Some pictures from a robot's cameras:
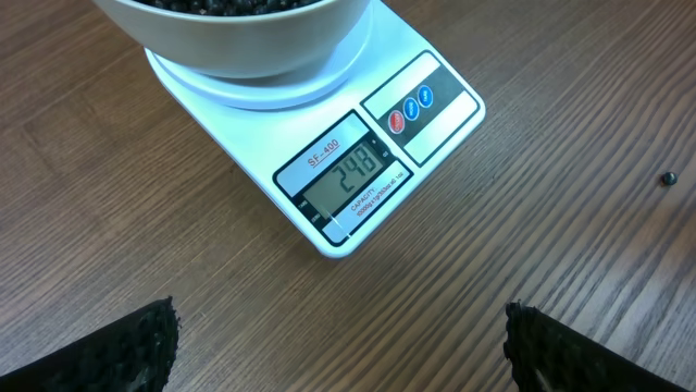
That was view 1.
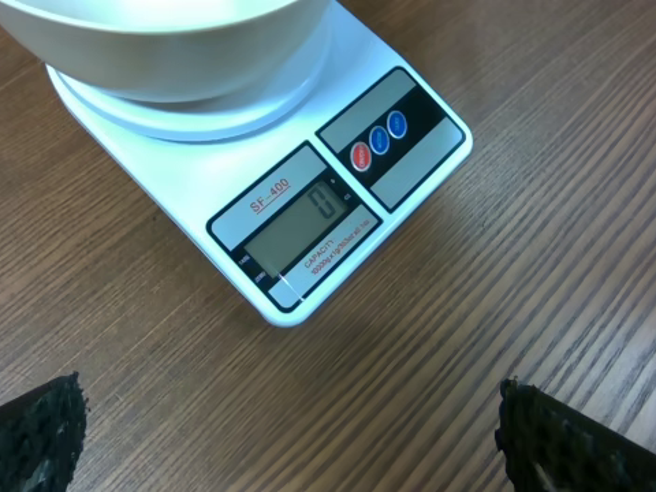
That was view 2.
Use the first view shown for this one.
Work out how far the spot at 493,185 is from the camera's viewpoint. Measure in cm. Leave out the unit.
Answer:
24.3
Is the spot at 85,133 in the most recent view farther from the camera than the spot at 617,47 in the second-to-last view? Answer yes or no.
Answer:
no
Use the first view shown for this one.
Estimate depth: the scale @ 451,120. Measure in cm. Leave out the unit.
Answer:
23.3
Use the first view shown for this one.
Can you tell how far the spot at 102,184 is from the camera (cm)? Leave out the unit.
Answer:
20.9
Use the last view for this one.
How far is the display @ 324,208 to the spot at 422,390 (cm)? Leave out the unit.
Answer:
10.0
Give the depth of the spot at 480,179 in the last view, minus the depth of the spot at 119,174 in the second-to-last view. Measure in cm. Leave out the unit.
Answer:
4.8
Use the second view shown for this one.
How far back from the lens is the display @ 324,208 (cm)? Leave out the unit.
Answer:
21.5
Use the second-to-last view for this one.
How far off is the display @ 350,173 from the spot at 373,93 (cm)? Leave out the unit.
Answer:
5.6
